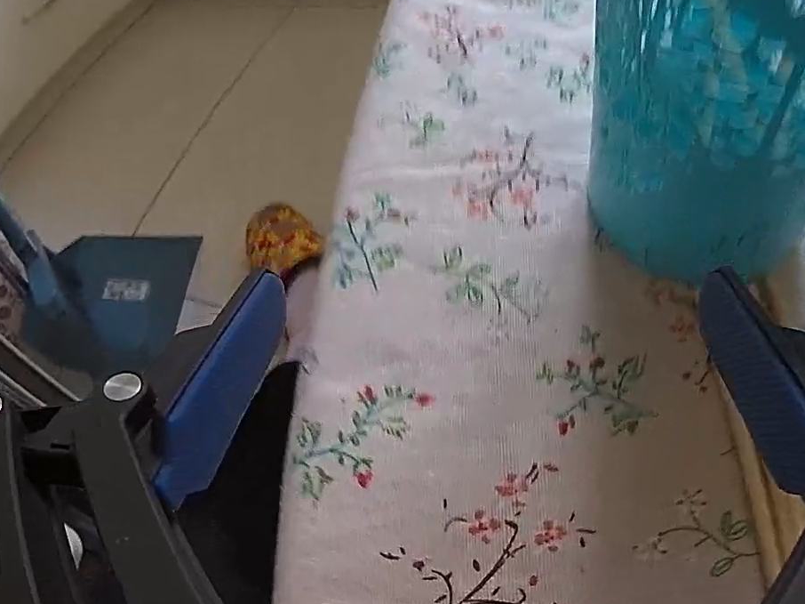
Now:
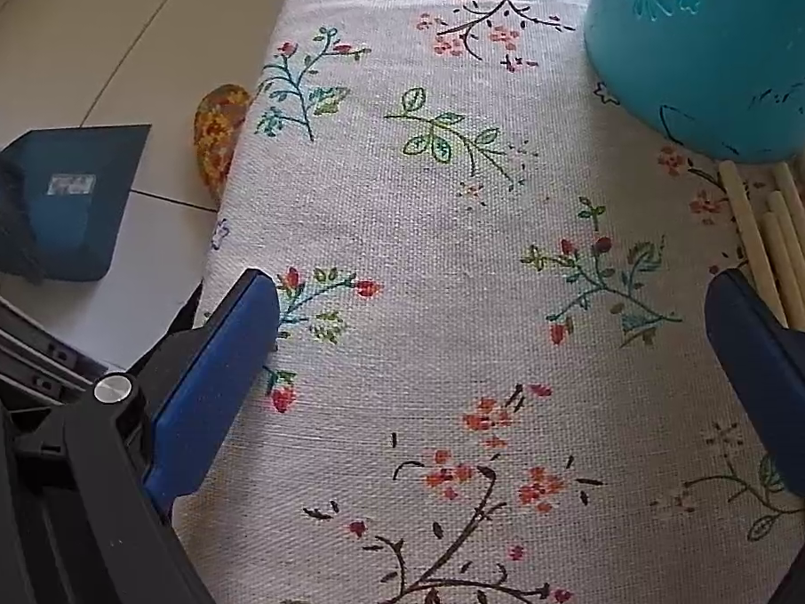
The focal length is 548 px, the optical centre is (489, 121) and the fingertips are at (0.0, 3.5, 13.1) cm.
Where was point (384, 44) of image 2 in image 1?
[427, 208]
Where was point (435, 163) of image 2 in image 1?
[471, 305]
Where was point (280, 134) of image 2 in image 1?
[351, 285]
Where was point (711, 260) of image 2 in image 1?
[684, 368]
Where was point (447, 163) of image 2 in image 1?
[479, 304]
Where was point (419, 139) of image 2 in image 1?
[458, 286]
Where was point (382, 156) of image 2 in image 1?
[430, 300]
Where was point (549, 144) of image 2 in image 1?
[557, 285]
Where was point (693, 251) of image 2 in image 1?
[669, 362]
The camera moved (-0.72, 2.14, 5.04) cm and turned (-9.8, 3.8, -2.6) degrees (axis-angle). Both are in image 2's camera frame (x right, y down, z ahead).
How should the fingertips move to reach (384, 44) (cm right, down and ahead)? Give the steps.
Match in image 1: (427, 208)
Lens distortion: small
Corrected for the turn = (427, 208) rotated by (9.8, -3.8, 2.6) degrees = (389, 110)
Shift in y = 110 - 44 = 66 px
Pixels from centre = 110 - 121 = -11 px
Depth = (focal length · move down - pixels from centre · move ahead) / shift = (548 · 2.14 - (-11) · 5.04) / 66 = (1172.72 - (-55.44)) / 66 = 1228.16 / 66 = 18.6 cm
Right of the camera = (x - centre x) · depth / focal length = (384 - 489) · 18.6 / 548 = -3.6 cm
Down from the camera = (y - centre y) · depth / focal length = (44 - 121) · 18.6 / 548 = -2.6 cm
From the fingertips = (right, down, depth) - fingertips = (-3.6, -2.6, 18.6) - (0.0, 3.5, 13.1) = (-3.6, -6.1, 5.5) cm
Between the fingers? no
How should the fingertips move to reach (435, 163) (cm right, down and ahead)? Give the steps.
Match in image 1: (471, 305)
Lens distortion: too large to triangulate
Depth ≈ 15.1 cm
Right of the camera = (x - centre x) · depth / focal length = (435 - 489) · 15.1 / 548 = -1.5 cm
Down from the camera = (y - centre y) · depth / focal length = (163 - 121) · 15.1 / 548 = 1.2 cm
From the fingertips = (right, down, depth) - fingertips = (-1.5, 1.2, 15.1) - (0.0, 3.5, 13.1) = (-1.5, -2.3, 2.0) cm
Between the fingers? no
